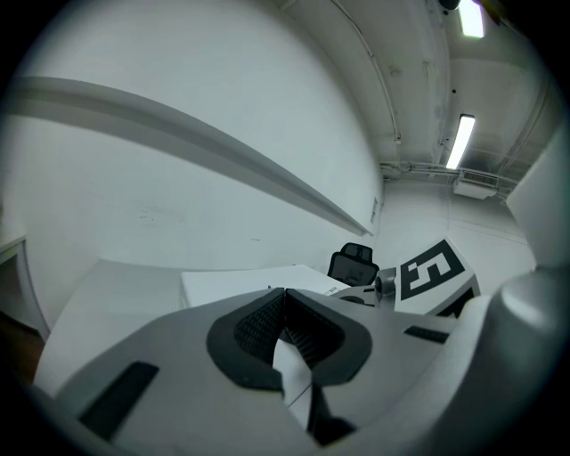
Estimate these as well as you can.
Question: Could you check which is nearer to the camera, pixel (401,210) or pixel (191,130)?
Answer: pixel (191,130)

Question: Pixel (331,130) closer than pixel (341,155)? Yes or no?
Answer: yes

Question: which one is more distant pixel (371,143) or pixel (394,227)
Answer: It would be pixel (394,227).

